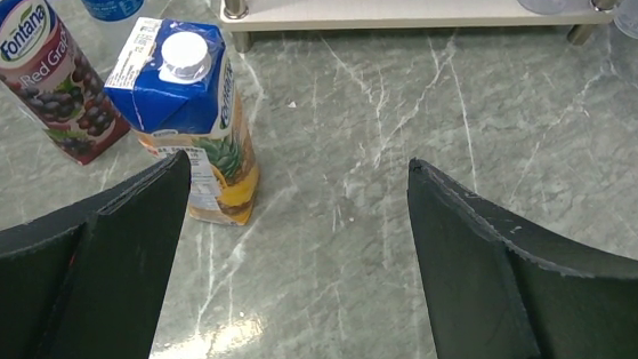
Which side of the image centre has room free of the pineapple carton at (169, 85), right or left?
Answer:
right
To keep the pineapple carton at (169, 85) in the shot while discarding one half, right or left, which half goes?
Answer:
right
